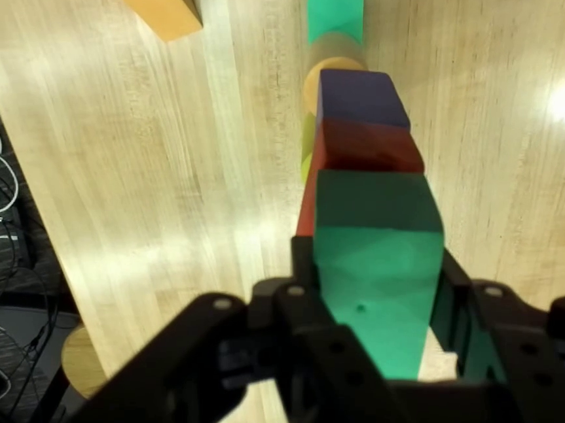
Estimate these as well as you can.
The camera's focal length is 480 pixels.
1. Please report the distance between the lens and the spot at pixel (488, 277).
Somewhere near 518 mm.
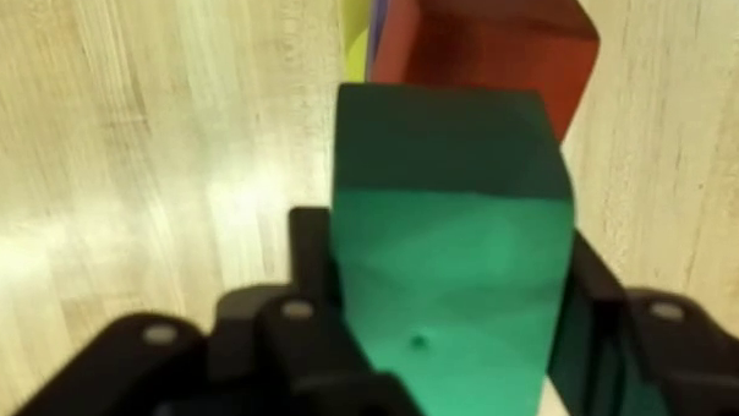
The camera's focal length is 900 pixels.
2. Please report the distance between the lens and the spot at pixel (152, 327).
Somewhere near 116 mm.
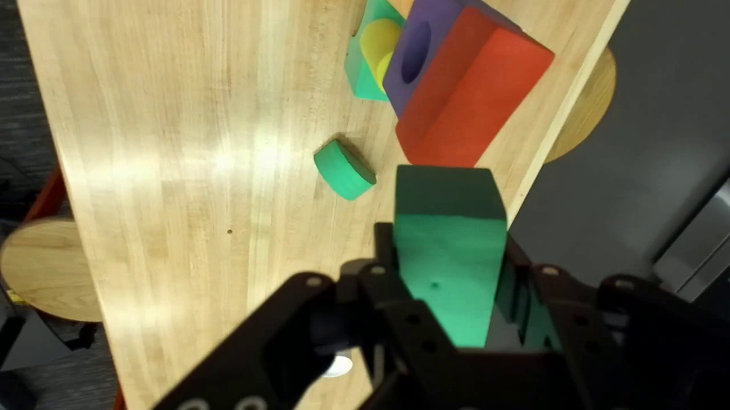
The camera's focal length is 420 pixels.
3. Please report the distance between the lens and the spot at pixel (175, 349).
Somewhere near 696 mm.
